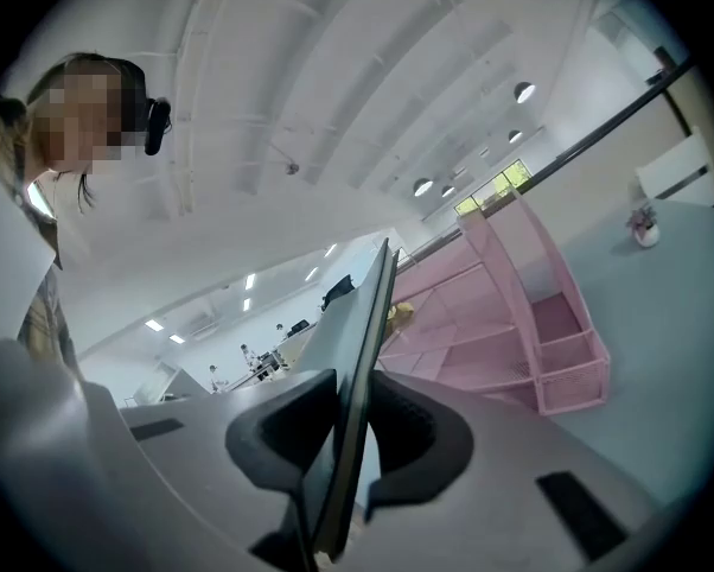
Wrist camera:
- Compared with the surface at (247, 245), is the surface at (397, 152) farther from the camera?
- yes
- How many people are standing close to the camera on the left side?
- There is one person close to the camera on the left.
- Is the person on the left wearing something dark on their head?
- Yes, the person has a dark item on their head.
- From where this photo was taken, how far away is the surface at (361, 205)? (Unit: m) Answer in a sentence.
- The camera is separated from the surface at (361, 205) by 4.21m.
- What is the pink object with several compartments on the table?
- It is a pink desk organizer or file rack.
